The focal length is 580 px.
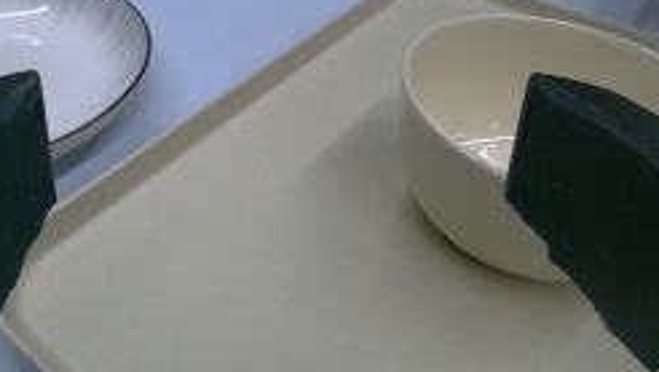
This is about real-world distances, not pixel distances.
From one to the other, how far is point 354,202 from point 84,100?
0.469 ft

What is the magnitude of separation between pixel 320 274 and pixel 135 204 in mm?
83

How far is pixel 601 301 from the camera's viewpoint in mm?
89

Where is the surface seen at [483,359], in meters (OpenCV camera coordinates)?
(0.052, 0.060, 0.218)

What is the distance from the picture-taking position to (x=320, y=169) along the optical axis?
0.902 ft

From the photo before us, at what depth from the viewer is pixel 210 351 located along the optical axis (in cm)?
20.1

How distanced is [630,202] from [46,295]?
0.190m

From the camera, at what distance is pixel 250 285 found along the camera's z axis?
22.3 centimetres

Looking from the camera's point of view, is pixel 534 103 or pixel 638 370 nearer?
pixel 534 103

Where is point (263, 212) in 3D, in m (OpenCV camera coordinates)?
(-0.029, 0.011, 0.250)

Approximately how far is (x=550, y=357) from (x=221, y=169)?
149 mm

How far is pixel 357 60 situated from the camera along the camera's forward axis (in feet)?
1.142

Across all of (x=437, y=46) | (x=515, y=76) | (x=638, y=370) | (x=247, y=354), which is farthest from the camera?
(x=515, y=76)

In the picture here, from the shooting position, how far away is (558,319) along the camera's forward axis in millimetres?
236

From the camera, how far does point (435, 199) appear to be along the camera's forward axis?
23.1 centimetres

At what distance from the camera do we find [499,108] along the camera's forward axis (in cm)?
29.7

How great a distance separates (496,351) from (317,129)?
0.132m

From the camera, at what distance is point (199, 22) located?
0.360m

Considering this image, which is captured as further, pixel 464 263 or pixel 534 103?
pixel 464 263

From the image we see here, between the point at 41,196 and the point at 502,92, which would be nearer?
the point at 41,196

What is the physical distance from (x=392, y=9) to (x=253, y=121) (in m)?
0.161

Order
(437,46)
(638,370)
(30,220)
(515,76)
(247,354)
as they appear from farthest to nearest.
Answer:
(515,76) > (437,46) > (638,370) > (247,354) > (30,220)

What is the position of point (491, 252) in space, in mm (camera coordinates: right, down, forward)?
(59, 24, 232)
